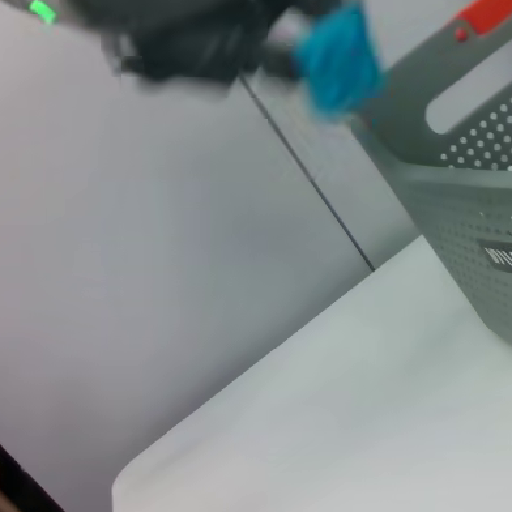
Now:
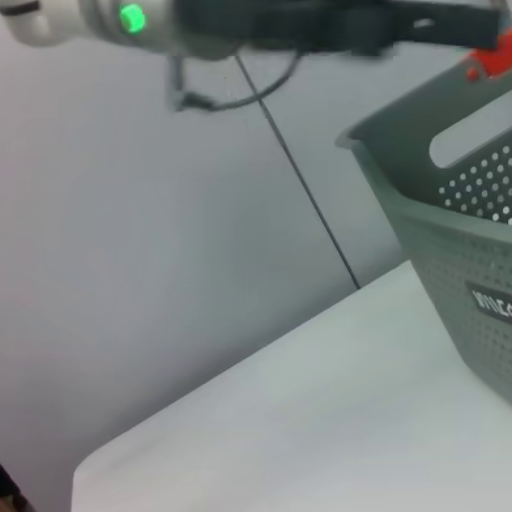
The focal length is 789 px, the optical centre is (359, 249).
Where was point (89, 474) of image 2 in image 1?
[127, 485]
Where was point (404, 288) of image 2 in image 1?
[418, 262]
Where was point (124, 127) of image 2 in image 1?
[120, 136]
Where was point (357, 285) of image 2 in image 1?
[371, 267]
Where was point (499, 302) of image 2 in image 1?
out of view
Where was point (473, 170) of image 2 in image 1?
[473, 132]
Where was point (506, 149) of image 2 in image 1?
[503, 107]
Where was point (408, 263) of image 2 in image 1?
[420, 237]
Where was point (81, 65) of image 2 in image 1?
[69, 80]
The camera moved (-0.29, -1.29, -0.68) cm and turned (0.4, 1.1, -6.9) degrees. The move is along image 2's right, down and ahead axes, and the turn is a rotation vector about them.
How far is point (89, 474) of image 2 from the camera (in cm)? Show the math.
Same point in image 1: (127, 485)
Lens distortion: small
Without the rotation = (127, 485) rotated by (-0.4, -1.1, 6.9) degrees = (83, 462)
Shift in y = 462 - 474 = -12 px
Pixels from centre = 462 - 249 = 213 px
Depth = (focal length * move down - pixels from centre * move ahead) / shift = (789 * (-1.29) - 213 * (-0.68)) / (-12) = (-1017.81 - (-144.84)) / (-12) = -872.97 / (-12) = 72.7 cm
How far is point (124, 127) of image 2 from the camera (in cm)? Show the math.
Same point in image 1: (120, 136)
Lens distortion: small
Without the rotation = (120, 136) rotated by (-0.4, -1.1, 6.9) degrees = (119, 112)
Shift in y = 112 - 127 = -15 px
Pixels from centre = 112 - 249 = -137 px
Depth = (focal length * move down - pixels from centre * move ahead) / shift = (789 * (-1.29) - (-137) * (-0.68)) / (-15) = (-1017.81 - 93.16) / (-15) = -1110.97 / (-15) = 74.1 cm
